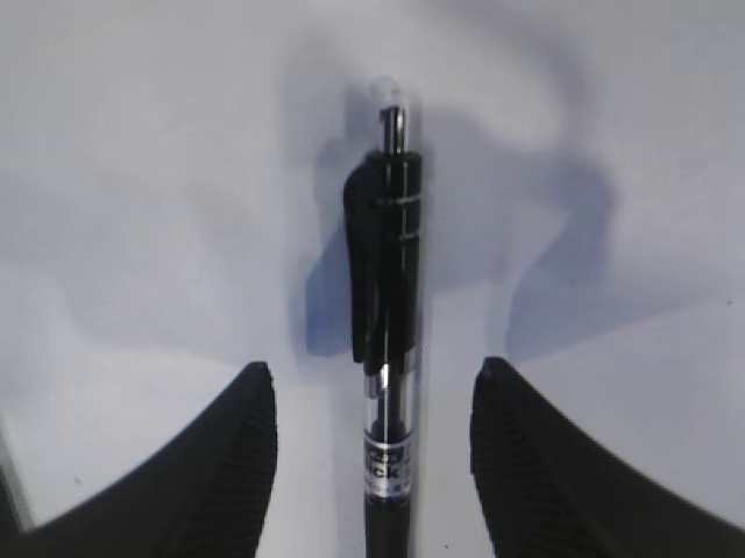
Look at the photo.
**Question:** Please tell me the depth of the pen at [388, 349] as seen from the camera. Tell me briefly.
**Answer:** The distance from the camera to the pen at [388, 349] is 12cm.

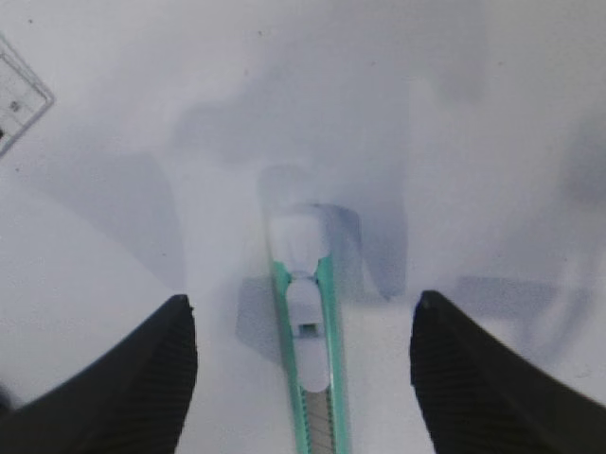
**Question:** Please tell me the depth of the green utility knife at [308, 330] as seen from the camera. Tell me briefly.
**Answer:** The distance from the camera to the green utility knife at [308, 330] is 12cm.

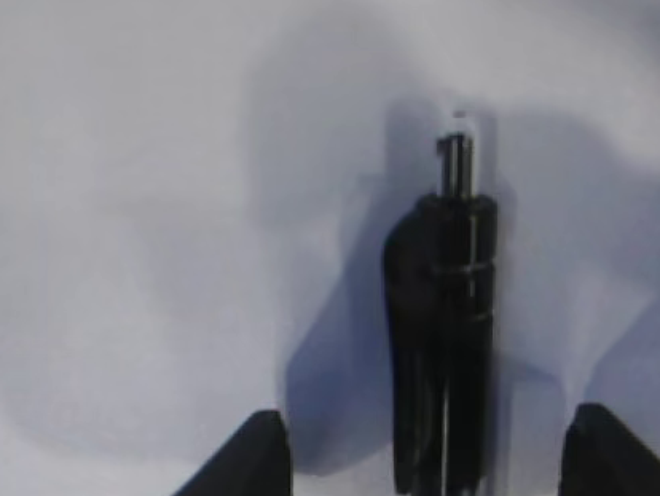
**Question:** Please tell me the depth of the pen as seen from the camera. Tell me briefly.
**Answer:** The distance from the camera to the pen is 11cm.

